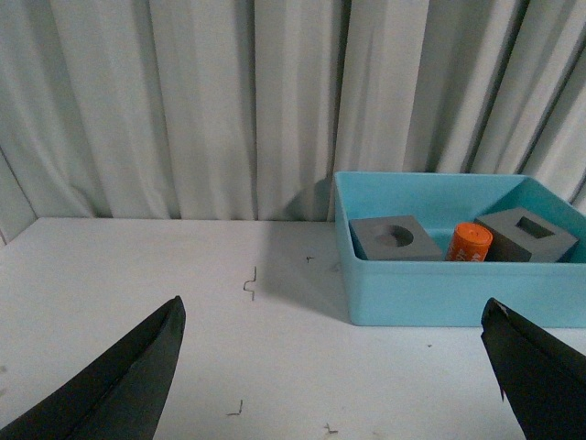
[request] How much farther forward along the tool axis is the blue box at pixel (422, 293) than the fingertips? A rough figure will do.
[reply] Estimated 24 cm.
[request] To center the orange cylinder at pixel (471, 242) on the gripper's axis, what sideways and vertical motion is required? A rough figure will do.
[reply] Move 21 cm to the right and 17 cm down.
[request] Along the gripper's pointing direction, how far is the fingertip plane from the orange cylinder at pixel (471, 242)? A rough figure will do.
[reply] Close to 30 cm.
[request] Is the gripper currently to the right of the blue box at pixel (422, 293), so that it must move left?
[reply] No
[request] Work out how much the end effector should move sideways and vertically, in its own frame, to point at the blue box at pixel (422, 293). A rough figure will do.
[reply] The alignment correction needed for the blue box at pixel (422, 293) in the gripper's own frame is 14 cm to the right and 20 cm down.
